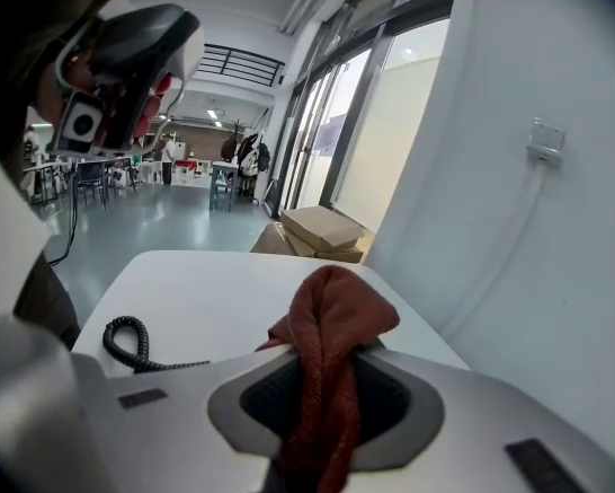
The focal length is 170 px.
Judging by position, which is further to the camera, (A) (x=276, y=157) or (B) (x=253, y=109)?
(B) (x=253, y=109)

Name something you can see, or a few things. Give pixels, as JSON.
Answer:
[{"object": "cord", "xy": [131, 346]}, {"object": "cloth", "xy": [332, 313]}]

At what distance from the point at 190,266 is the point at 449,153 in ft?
2.223

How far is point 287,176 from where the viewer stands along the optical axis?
8.326 feet

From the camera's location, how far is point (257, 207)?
3308 mm

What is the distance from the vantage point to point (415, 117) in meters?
0.749

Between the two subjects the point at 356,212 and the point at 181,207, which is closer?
the point at 356,212

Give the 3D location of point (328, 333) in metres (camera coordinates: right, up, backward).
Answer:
(0.012, -0.052, -0.093)

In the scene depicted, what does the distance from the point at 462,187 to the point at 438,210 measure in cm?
8.7

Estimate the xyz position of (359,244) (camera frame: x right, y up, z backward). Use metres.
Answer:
(0.193, 0.010, -0.609)

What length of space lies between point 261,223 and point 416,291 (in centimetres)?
246.6

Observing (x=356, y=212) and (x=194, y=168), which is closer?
(x=356, y=212)

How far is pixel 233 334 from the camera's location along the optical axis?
199mm

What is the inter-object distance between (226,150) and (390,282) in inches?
148.79

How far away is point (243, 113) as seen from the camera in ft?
12.149

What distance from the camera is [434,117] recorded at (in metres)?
0.367

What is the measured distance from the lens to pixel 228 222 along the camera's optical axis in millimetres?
2391

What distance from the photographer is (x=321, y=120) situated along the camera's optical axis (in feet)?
5.570
